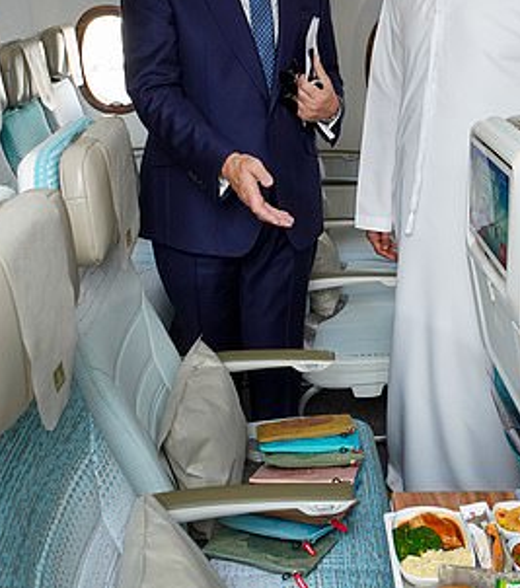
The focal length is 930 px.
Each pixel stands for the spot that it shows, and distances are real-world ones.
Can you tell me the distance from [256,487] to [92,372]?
421 mm

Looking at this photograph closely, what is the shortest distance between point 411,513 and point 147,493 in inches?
22.2

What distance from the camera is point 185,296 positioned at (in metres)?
3.11

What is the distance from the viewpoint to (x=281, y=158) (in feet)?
9.87

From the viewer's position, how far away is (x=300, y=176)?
10.2 feet

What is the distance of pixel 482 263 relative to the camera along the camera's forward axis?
209 centimetres

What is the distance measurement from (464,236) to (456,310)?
0.24 m

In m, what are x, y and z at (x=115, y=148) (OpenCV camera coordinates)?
(-0.33, -0.33, 2.30)

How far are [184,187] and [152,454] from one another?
1.16 metres

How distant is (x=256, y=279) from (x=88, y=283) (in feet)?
3.24

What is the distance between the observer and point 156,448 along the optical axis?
2.13 meters

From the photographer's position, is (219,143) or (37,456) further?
(219,143)

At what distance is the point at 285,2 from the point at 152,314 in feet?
3.47

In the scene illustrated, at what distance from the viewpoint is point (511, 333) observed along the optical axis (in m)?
1.86

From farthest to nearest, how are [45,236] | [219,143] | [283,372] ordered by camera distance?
[283,372] > [219,143] > [45,236]

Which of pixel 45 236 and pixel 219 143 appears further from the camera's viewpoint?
pixel 219 143

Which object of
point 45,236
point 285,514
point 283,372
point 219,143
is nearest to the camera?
point 45,236

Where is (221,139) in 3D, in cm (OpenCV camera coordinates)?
(-10, -44, 279)

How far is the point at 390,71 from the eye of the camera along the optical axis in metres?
3.19

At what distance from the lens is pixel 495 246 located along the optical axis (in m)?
1.93

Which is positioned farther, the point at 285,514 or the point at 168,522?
the point at 285,514

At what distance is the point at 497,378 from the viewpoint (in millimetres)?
2188

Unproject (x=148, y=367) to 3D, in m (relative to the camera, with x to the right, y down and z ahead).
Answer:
(-0.29, 0.20, 2.49)
